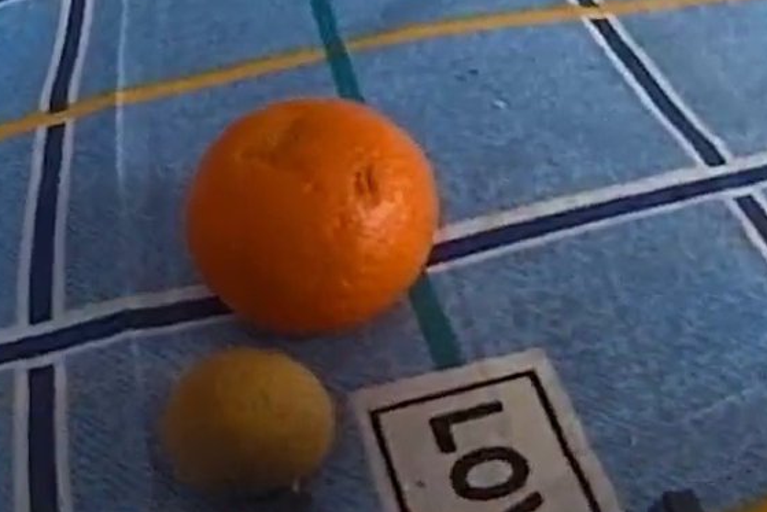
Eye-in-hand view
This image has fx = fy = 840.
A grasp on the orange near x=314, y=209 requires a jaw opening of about 4.5 cm.
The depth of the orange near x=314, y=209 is 13.8 cm.
